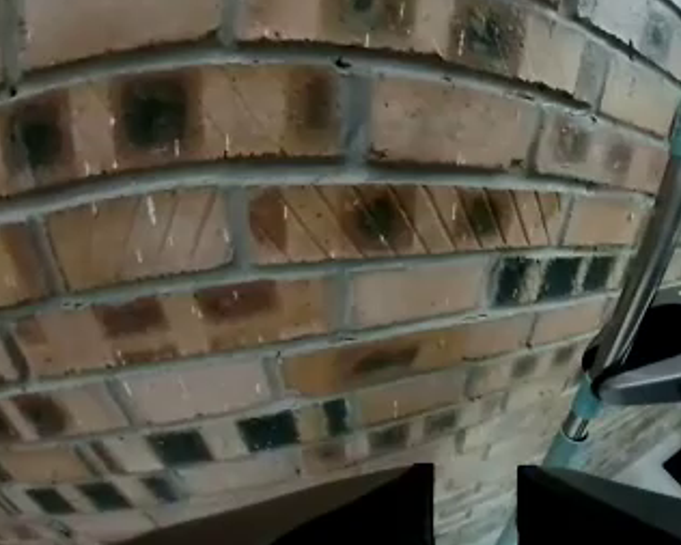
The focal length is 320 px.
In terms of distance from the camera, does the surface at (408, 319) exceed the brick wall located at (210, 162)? yes
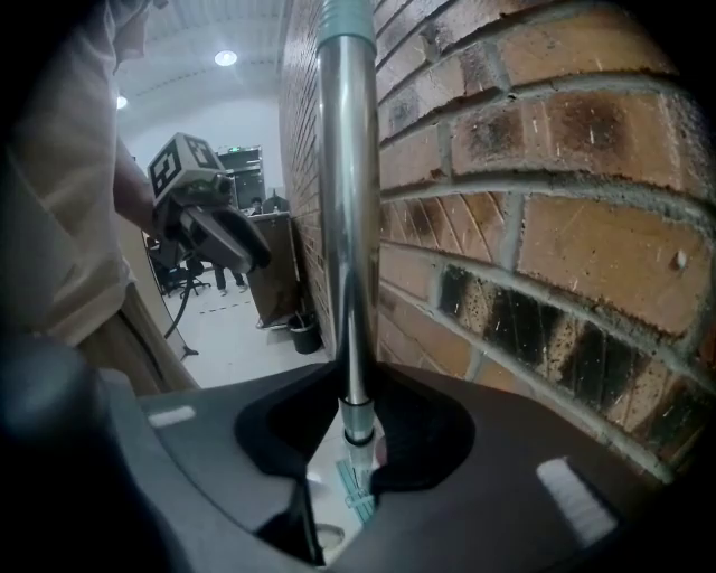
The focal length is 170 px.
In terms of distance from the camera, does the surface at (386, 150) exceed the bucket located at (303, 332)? no
